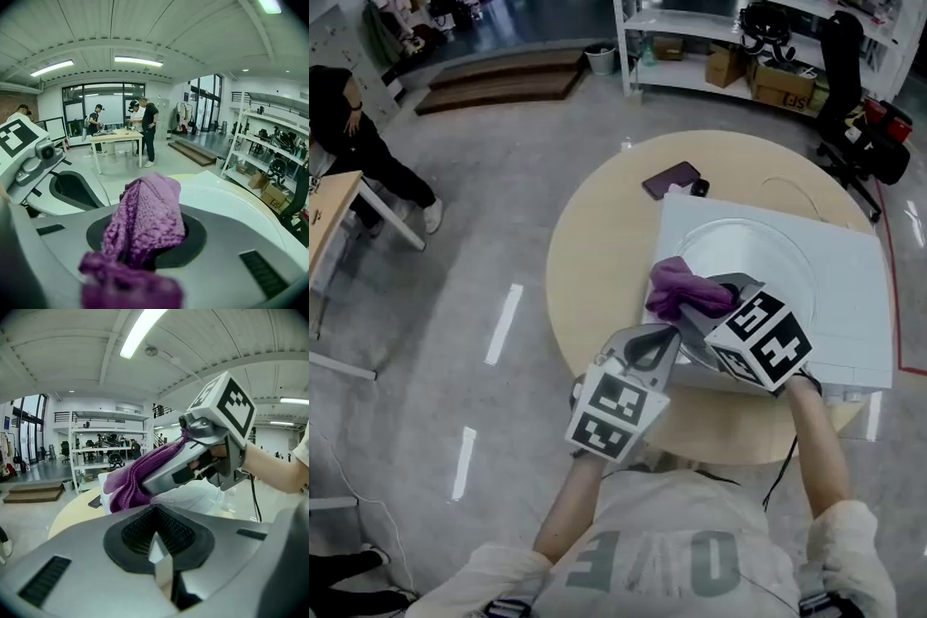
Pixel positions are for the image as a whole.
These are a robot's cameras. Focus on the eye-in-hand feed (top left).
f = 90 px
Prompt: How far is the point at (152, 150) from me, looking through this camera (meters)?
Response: ~2.207 m

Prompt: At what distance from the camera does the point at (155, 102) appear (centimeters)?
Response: ~335.7 cm

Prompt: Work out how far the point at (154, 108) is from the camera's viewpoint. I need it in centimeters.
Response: ~180.9 cm

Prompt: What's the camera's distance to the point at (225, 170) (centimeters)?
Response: ~174.4 cm

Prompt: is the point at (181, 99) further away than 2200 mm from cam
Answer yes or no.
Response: Yes

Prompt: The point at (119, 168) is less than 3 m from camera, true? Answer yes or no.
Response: Yes

